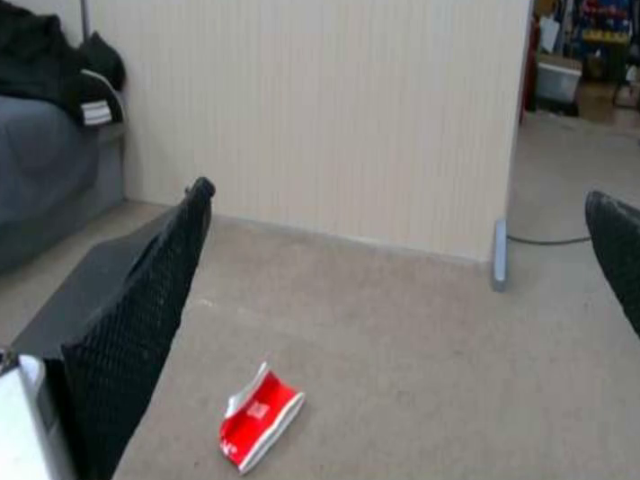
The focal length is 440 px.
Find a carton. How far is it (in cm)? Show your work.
Pixel: (260, 419)
Opposite edges: (223, 456), (284, 382)
Apparent size = √((284 - 223)² + (456 - 382)²) = 96 px
Physical size ≈ 15.1 cm
Distance from the camera = focal length · physical size / apparent size = 440 · 15.1 / 96 = 69.2 cm
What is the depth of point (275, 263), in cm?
122.5
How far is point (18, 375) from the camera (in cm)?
6.2
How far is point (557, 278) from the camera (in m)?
1.30
